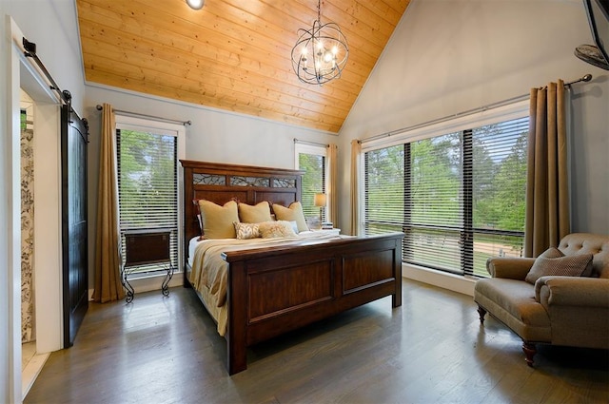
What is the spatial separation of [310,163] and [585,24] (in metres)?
4.02

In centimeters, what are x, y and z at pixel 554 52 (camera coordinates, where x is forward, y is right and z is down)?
(281, 273, -163)

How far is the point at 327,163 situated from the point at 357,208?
117 cm

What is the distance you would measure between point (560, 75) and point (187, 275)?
5.11m

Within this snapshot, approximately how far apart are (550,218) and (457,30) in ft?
9.13

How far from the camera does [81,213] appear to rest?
2.82 meters

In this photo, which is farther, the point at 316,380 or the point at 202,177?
the point at 202,177

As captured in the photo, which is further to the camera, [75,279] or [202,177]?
[202,177]

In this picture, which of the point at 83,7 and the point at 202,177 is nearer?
the point at 83,7

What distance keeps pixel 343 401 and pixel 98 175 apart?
3738 millimetres

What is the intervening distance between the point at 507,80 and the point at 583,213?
1.73 meters

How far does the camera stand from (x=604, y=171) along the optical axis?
253cm

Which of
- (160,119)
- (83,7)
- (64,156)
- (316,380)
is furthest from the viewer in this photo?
(160,119)

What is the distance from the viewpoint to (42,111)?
2.13 meters

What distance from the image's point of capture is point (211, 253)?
259 centimetres

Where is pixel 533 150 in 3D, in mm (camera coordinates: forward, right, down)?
(2803, 2498, -561)

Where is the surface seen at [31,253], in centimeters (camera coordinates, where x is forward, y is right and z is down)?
(226, -240, 45)

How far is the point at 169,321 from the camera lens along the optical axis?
2.72 metres

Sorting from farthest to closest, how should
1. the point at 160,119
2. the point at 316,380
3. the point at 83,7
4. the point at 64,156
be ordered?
1. the point at 160,119
2. the point at 83,7
3. the point at 64,156
4. the point at 316,380

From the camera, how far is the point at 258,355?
2.13 meters

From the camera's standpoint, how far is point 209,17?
3.15 metres

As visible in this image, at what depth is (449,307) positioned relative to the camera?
307cm

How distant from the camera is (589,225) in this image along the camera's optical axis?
260 centimetres
